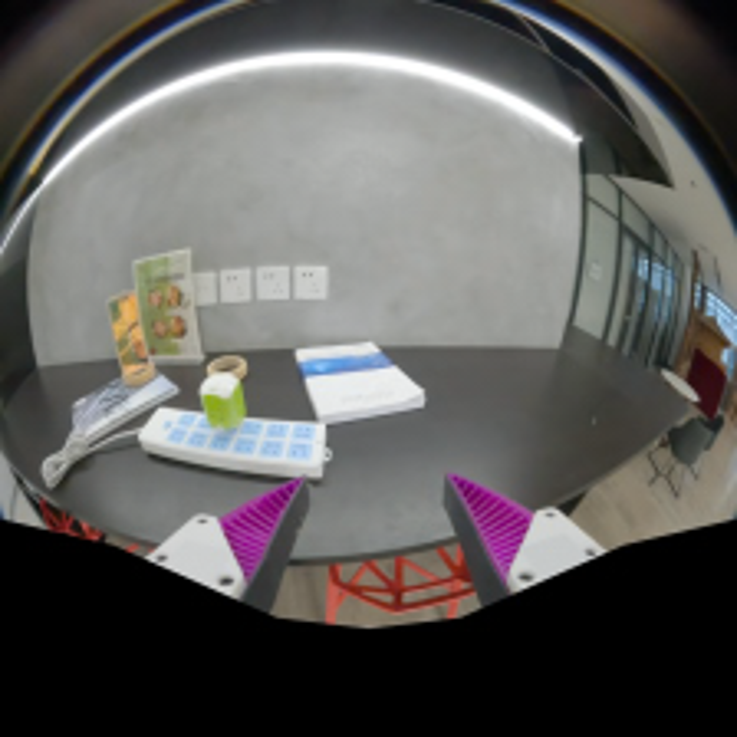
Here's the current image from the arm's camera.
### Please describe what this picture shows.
A gripper with purple ridged fingers faces a dark table against a grey wall, holding a white power strip, a green and white object, a roll of tape, upright cards and some books or papers.

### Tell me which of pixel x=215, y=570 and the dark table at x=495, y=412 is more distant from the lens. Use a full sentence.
Out of pixel x=215, y=570 and the dark table at x=495, y=412, the one further from the camera is the dark table at x=495, y=412.

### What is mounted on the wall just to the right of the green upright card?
A row of white wall sockets

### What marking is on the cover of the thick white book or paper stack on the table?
It has a blue band running across its cover.

